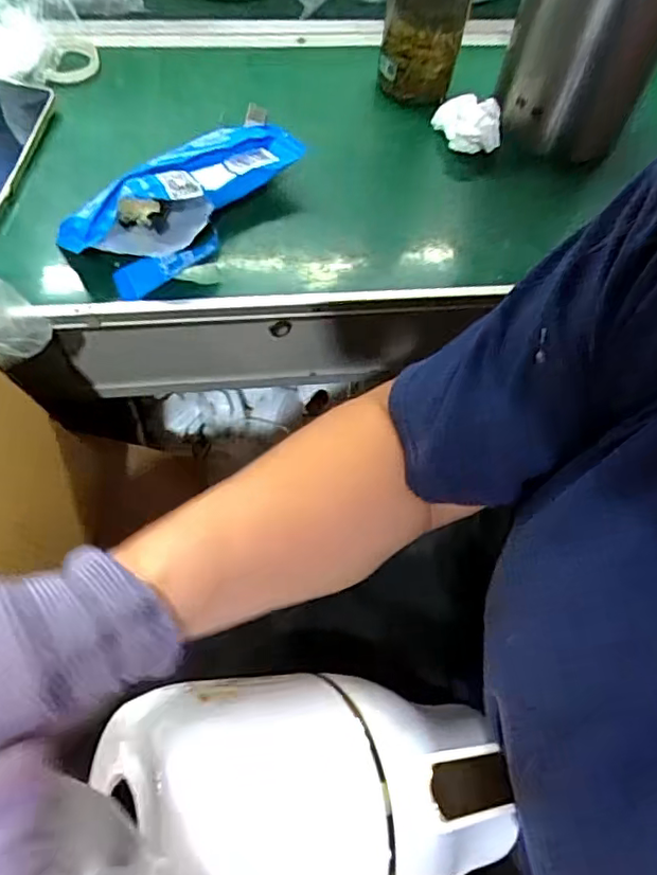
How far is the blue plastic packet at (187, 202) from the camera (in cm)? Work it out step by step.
Edges: (76, 254), (281, 127)
Physical size: about 19.5 cm
Size in the image = sqrt((281 - 76)^2 + (254 - 127)^2) = 241 px
Focal length: about 620 px
Distance = focal length * physical size / size in the image = 620 * 19.5 / 241 = 50.2 cm
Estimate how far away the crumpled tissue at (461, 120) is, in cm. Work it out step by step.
Edges: (430, 124), (500, 124)
Physical size: about 6.5 cm
Size in the image = 500 - 430 = 70 px
Distance = focal length * physical size / size in the image = 620 * 6.5 / 70 = 57.6 cm
